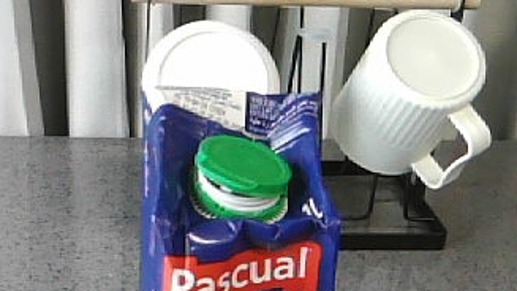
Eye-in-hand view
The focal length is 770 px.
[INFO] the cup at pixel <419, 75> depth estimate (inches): 19.3
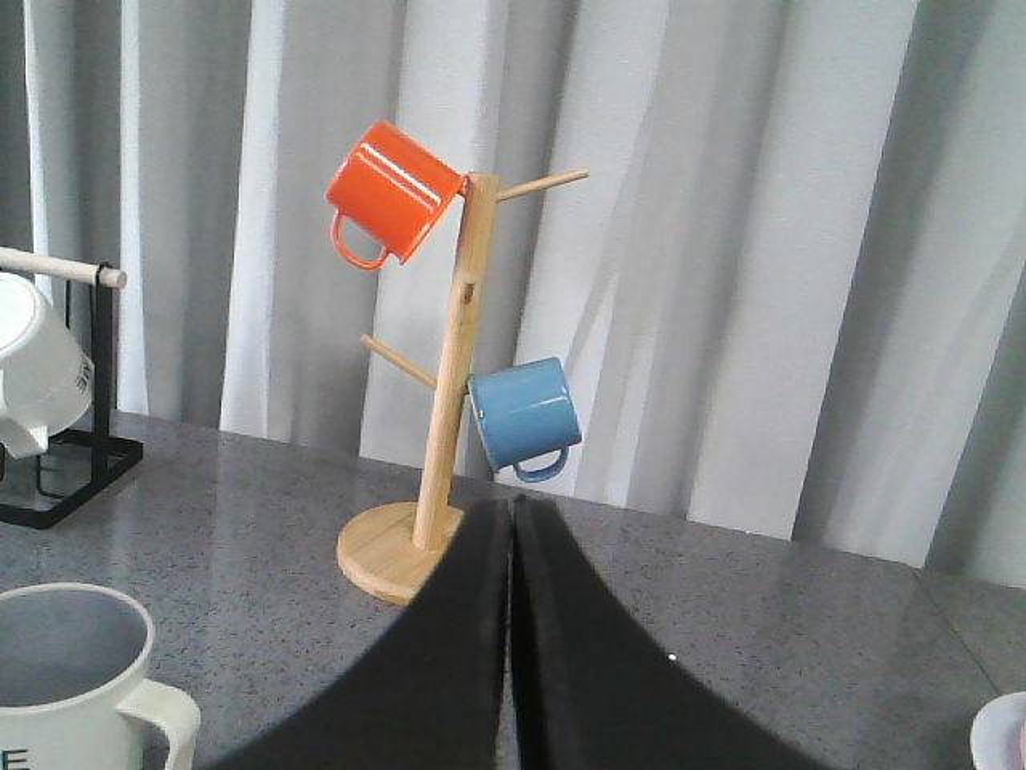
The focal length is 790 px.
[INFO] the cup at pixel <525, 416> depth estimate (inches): 21.4
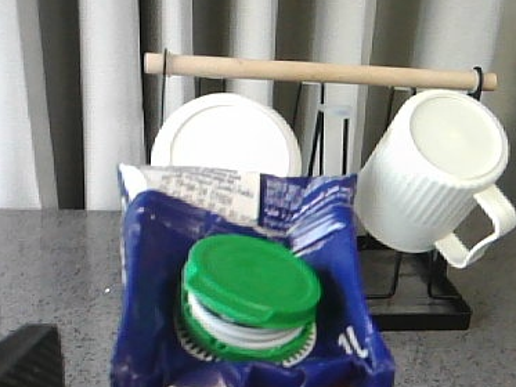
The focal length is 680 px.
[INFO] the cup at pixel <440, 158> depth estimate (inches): 16.4
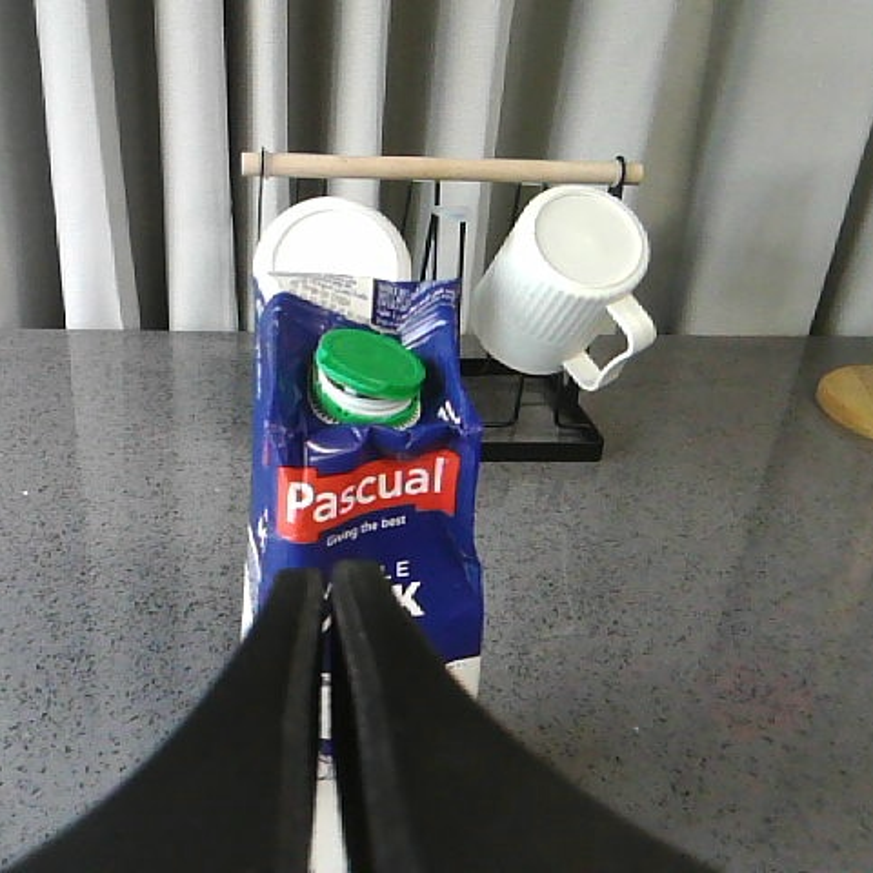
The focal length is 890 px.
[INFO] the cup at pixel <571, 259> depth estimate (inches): 19.3
